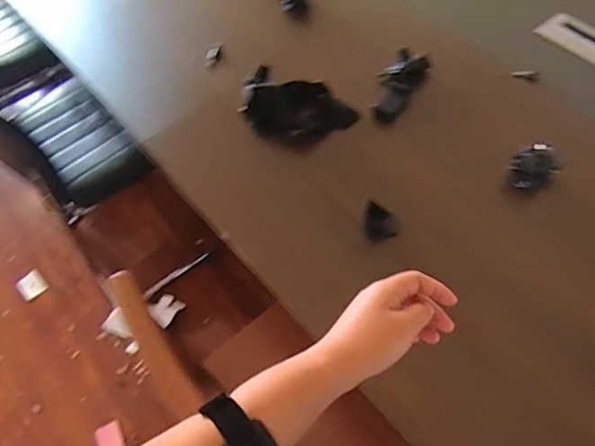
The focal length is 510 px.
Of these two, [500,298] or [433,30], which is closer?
[500,298]

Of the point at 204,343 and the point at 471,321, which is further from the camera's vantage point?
the point at 204,343

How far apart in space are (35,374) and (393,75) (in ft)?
3.749

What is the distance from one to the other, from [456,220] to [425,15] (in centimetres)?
44.9

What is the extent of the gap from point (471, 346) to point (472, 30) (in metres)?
0.588

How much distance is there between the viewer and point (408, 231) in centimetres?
73.7

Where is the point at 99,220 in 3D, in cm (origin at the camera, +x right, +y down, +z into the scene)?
(-59.1, -0.7, 155.7)

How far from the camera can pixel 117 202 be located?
5.096ft

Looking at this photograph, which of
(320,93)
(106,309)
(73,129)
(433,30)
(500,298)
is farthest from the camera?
(106,309)

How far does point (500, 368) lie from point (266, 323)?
42.9 cm

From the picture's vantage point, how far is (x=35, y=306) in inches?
56.33

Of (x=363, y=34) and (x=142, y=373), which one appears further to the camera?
(x=142, y=373)

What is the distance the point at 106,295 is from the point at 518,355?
1.102m

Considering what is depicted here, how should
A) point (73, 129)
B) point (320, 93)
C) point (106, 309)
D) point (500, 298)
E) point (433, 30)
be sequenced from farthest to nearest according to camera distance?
1. point (106, 309)
2. point (73, 129)
3. point (433, 30)
4. point (320, 93)
5. point (500, 298)

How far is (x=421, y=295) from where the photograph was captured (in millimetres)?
422

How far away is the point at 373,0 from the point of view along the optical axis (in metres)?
0.990

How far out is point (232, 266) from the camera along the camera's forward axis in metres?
1.409

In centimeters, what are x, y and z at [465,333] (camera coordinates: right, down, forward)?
(24.9, 16.4, 73.2)

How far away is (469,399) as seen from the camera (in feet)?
2.248

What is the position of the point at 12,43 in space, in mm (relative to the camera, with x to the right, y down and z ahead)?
(-768, -487, 1428)

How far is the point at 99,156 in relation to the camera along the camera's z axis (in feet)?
3.879

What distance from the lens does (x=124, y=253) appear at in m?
1.722

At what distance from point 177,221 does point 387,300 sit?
1445 millimetres
